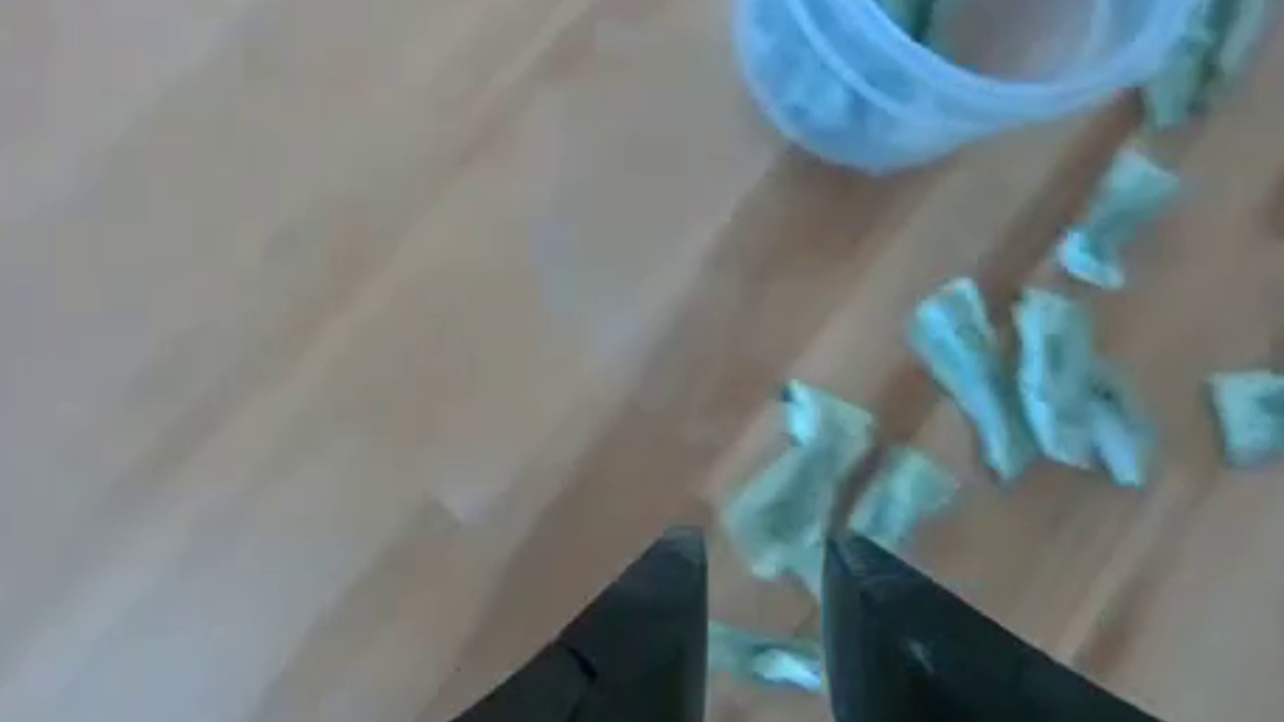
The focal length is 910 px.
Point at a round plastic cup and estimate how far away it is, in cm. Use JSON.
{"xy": [1063, 29], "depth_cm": 31.0}
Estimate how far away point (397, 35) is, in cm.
25.0
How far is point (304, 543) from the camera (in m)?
0.234
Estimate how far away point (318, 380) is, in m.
0.238
